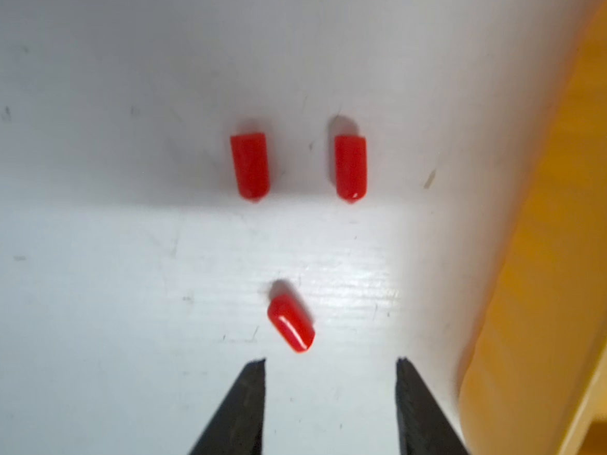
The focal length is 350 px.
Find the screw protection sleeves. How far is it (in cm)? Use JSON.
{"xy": [291, 323], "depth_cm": 14.3}
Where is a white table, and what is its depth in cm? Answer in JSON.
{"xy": [53, 304], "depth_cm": 13.9}
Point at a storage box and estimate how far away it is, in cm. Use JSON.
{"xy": [592, 196], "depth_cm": 10.9}
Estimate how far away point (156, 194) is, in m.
0.133
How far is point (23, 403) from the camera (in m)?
0.147
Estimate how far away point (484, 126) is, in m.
0.140
